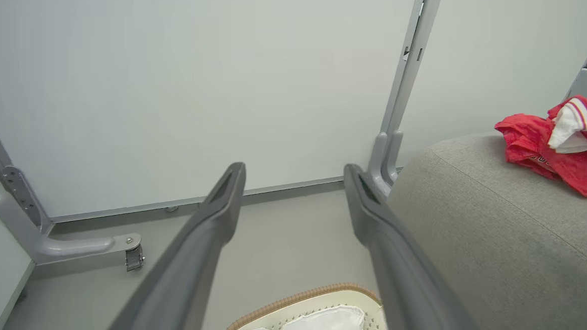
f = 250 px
Prompt: what is distance of the seat at pixel (498, 225) to the camera
Response: Approximately 15.9 inches.

Prompt: Of the two, the point at (144, 31) and the point at (543, 17), which is closest to the camera?
Response: The point at (144, 31).

Prompt: In the actual world, the point at (71, 207) is how far from the seat at pixel (498, 225)?
Response: Approximately 38.3 inches.

Prompt: How far is it from the point at (543, 17) over to the point at (183, 49)?
Response: Approximately 46.0 inches.

